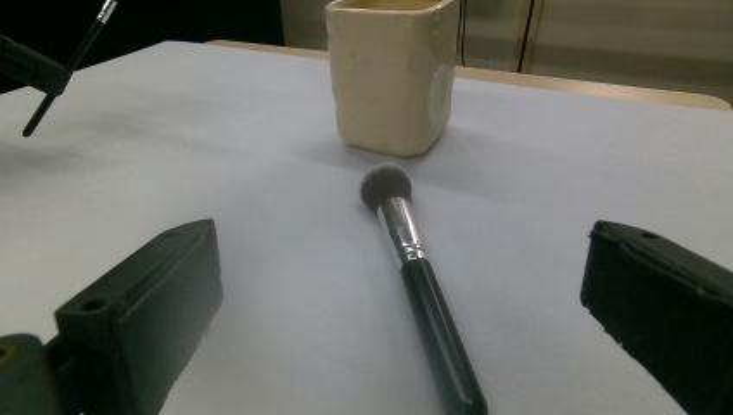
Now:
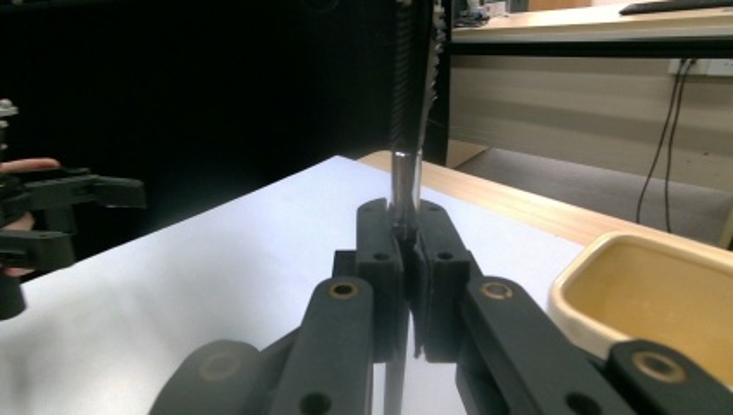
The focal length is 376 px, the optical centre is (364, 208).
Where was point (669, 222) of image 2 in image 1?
hidden
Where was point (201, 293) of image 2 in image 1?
[33, 137]
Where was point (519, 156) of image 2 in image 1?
hidden
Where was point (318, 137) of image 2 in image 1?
hidden
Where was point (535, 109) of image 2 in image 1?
hidden
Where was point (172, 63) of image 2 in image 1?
out of view
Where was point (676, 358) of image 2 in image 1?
on the gripper
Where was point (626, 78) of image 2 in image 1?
out of view
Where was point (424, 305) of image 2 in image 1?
on the gripper
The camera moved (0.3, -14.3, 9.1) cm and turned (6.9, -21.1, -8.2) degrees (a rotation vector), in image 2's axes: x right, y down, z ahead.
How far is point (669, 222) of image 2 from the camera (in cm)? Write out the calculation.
Same point in image 1: hidden, so can't triangulate
Depth ~ 127.5 cm
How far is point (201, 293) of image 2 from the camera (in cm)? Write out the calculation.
Same point in image 1: (33, 137)
Lens distortion: small
Corrected for the turn = (33, 137) rotated by (-6.9, 21.1, 8.2) degrees = (235, 165)
Shift in y = 165 - 293 = -128 px
Pixels from centre = 165 - 208 = -43 px
Depth = (focal length * move down - pixels from centre * move ahead) / shift = (376 * (-14.3) - (-43) * 9.1) / (-128) = (-5376.8 - (-391.3)) / (-128) = -4985.5 / (-128) = 38.9 cm
